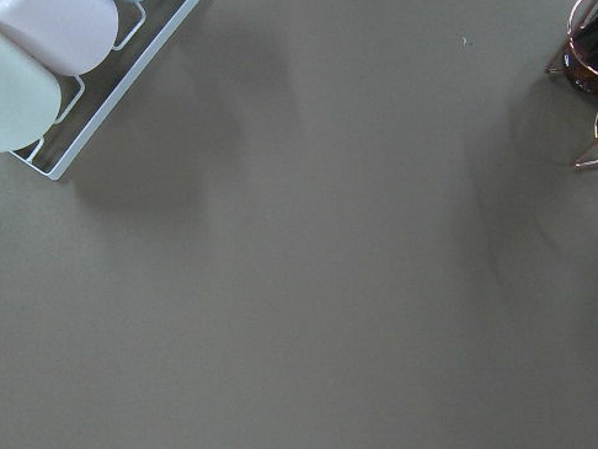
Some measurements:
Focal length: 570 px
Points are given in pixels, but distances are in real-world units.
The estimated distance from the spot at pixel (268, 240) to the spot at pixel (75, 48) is 8.1 inches.
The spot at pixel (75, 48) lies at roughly 16.8 inches from the camera.
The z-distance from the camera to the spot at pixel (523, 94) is 19.7 inches.
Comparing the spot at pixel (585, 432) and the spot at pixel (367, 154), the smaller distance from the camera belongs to the spot at pixel (585, 432).
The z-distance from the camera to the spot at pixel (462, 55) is 20.2 inches.
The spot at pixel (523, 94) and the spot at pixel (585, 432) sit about 11.2 inches from each other.
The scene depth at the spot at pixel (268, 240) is 19.1 inches.
